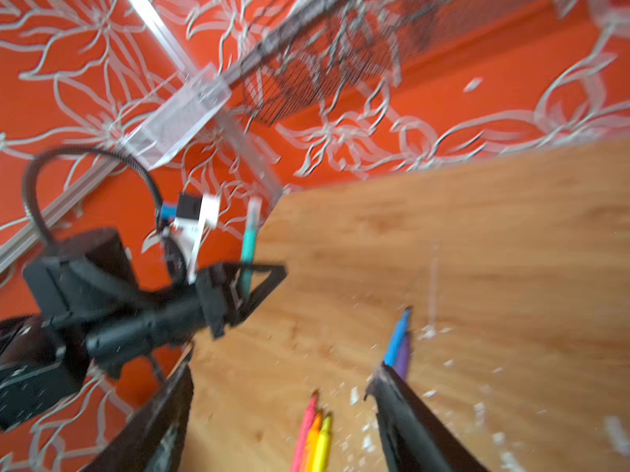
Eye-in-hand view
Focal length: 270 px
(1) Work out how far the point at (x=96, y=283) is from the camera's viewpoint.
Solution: Around 19.9 cm.
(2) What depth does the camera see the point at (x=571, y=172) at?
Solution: Around 46.4 cm.
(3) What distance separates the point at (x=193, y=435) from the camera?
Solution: Around 49.0 cm.
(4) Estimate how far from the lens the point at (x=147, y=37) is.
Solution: Around 64.1 cm.
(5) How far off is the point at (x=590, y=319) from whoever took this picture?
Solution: Around 33.9 cm.
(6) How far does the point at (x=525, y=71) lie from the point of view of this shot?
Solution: Around 47.7 cm.
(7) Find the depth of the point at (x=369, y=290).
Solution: Around 50.7 cm.
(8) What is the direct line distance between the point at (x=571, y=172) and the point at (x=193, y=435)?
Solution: Around 77.4 cm.
